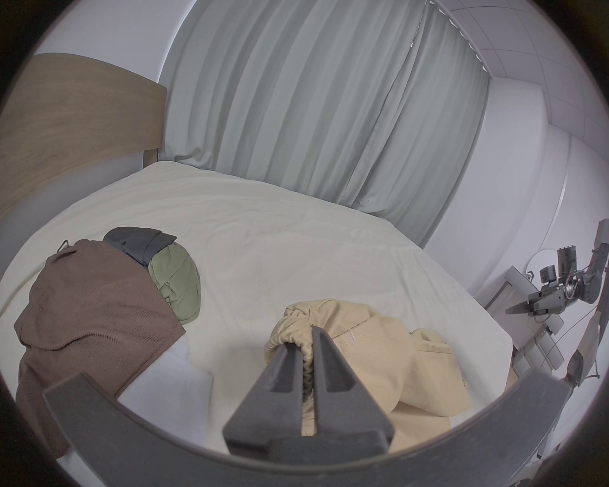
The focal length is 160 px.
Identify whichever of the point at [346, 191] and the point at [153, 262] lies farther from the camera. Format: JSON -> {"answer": "point at [346, 191]"}
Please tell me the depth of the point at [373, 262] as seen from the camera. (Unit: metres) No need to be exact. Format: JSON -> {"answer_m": 0.60}
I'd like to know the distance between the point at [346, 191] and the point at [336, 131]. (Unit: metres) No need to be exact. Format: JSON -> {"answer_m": 0.47}
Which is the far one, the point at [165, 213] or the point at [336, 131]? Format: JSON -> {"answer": "point at [336, 131]"}
